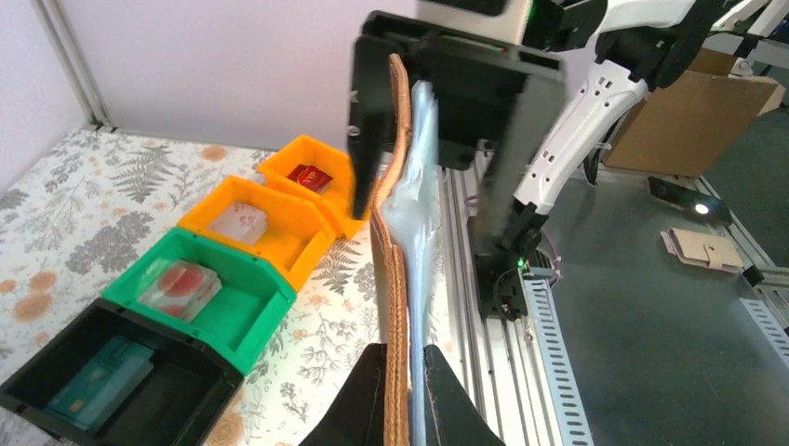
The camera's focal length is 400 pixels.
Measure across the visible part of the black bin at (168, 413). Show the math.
Real size: about 18.4 cm
Edge pixels: (41, 351), (212, 426)
Size in the image = sqrt((212 - 41)^2 + (426 - 351)^2) = 187 px
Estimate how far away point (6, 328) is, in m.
0.484
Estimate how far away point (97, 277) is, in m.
0.547
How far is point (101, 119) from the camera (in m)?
0.804
